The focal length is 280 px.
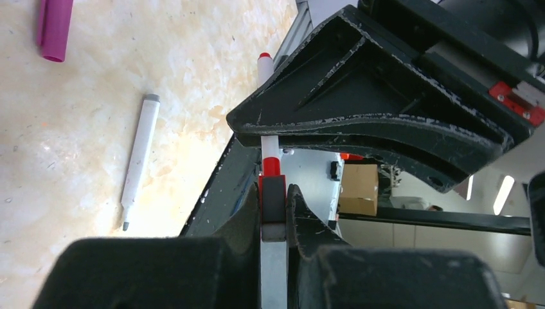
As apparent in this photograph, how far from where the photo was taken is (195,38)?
0.965 ft

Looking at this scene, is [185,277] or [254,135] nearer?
[185,277]

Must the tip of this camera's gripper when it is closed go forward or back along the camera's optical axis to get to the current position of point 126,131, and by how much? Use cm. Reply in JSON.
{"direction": "forward", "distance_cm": 7.0}

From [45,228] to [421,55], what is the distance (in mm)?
228

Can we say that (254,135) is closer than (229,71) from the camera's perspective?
Yes

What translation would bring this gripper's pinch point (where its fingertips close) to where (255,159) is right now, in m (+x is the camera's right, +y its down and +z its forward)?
(-0.032, -0.011, 0.261)

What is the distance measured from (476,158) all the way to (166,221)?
244mm

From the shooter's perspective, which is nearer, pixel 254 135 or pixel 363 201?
pixel 254 135

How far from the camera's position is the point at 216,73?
0.328 meters

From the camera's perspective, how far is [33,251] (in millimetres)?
163

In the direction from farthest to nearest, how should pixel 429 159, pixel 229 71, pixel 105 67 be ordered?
pixel 229 71, pixel 105 67, pixel 429 159

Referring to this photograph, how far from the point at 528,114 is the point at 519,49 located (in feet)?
0.164

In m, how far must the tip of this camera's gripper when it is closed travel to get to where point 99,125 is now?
0.143

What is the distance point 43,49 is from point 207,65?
0.546 ft

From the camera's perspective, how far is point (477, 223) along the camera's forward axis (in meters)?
3.735

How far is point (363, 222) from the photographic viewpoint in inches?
165.12

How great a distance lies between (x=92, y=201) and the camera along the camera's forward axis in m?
0.195

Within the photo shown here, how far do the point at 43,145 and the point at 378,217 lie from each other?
171.05 inches

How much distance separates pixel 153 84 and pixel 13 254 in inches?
6.01

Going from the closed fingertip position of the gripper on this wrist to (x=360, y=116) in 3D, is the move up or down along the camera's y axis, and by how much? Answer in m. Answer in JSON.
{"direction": "up", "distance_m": 0.036}

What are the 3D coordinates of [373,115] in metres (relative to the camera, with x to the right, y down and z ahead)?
(0.043, -0.017, 0.123)

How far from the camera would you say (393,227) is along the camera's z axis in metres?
4.078

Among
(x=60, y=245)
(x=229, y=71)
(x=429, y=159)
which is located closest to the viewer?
(x=429, y=159)

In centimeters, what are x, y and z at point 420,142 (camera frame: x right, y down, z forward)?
(6.4, -0.5, 12.3)

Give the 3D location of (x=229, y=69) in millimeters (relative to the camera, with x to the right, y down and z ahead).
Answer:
(-60, -109, 354)

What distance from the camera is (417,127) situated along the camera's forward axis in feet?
0.384

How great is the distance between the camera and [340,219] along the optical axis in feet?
14.121
